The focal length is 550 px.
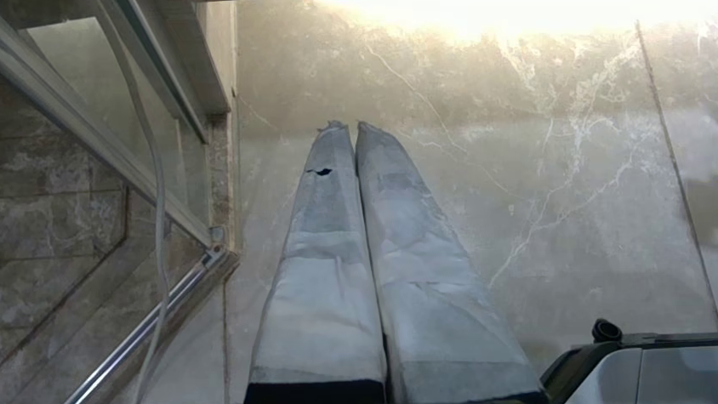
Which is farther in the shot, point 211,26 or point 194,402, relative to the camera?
point 194,402

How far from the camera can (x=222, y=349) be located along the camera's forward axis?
2.123 feet

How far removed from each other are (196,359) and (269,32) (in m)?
0.450

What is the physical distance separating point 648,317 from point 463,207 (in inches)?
9.90

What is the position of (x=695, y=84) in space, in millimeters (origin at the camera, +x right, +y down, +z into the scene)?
(457, -162, 784)

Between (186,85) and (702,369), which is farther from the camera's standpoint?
(186,85)

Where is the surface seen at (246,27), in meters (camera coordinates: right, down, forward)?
(-0.163, -0.250, 0.762)

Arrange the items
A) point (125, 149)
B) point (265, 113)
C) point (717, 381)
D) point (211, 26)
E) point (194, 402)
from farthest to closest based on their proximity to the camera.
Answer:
point (265, 113), point (194, 402), point (211, 26), point (717, 381), point (125, 149)

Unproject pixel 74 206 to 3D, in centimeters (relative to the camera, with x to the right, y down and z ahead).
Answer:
(-35.9, 0.6, 65.7)

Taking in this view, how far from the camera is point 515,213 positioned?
721 millimetres

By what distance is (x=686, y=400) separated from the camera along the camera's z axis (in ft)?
1.447

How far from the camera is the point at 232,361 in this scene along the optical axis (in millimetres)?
645

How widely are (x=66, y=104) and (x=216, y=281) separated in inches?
16.79

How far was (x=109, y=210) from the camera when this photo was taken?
0.662 m

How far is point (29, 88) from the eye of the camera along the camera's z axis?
0.223m

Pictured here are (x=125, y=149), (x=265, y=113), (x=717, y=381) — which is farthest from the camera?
(x=265, y=113)

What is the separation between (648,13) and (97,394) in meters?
0.887

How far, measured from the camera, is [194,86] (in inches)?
23.47

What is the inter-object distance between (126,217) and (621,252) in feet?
2.037

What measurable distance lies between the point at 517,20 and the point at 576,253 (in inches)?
13.20

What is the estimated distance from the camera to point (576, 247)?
715mm

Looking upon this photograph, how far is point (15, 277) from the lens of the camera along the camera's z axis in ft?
2.045

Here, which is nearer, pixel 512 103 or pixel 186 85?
pixel 186 85
